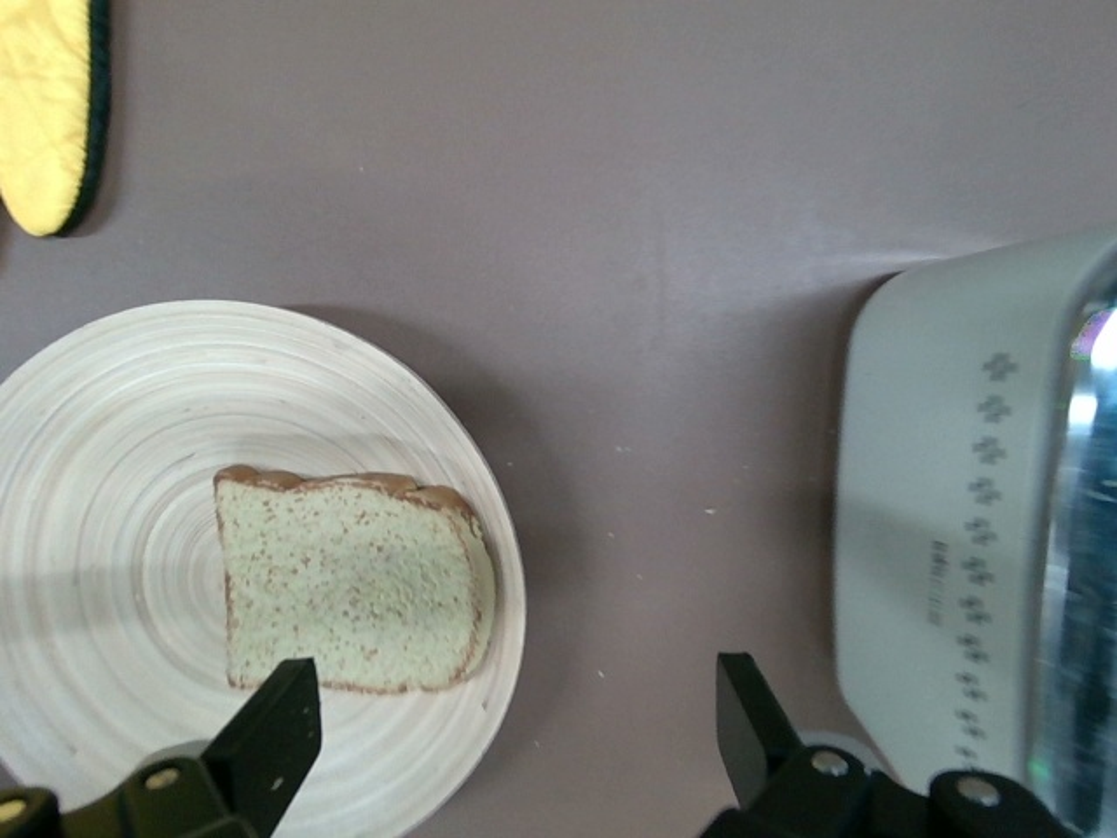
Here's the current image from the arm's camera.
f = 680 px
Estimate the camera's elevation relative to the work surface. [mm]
Around 358 mm.
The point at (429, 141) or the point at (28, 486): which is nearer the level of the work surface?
The point at (429, 141).
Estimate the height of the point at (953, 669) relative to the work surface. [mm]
Around 136 mm.
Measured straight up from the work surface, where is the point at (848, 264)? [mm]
Around 0 mm.
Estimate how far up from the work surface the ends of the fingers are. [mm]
Around 203 mm.
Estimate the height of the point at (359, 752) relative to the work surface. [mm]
Around 24 mm.
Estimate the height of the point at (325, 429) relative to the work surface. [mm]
Around 19 mm.
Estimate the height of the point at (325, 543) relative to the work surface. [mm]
Around 35 mm.
